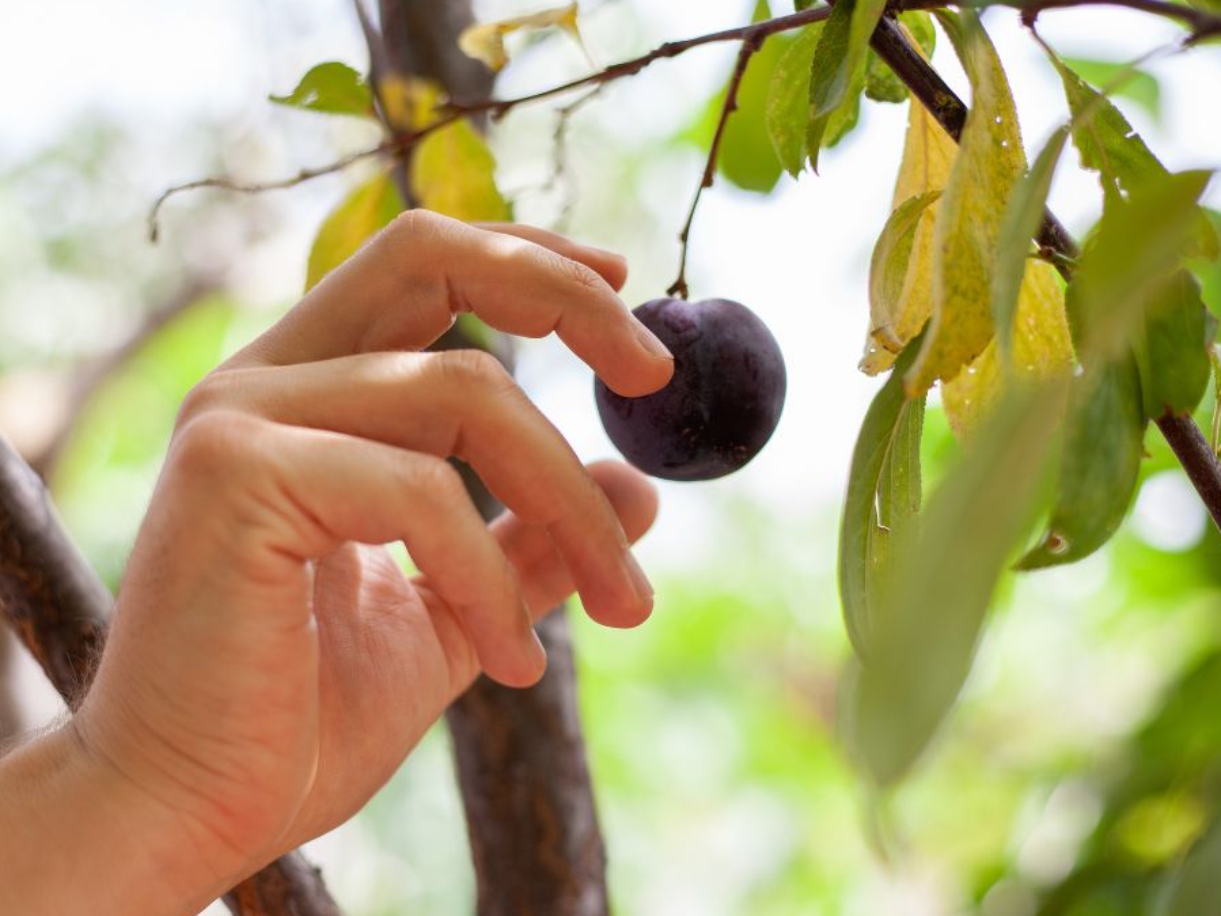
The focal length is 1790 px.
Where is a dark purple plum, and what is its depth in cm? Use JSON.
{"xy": [701, 393], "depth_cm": 40.7}
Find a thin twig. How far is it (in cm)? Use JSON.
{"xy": [496, 108], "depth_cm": 40.6}
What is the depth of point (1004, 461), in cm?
25.6
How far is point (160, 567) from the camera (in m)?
0.349
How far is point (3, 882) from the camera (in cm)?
36.3
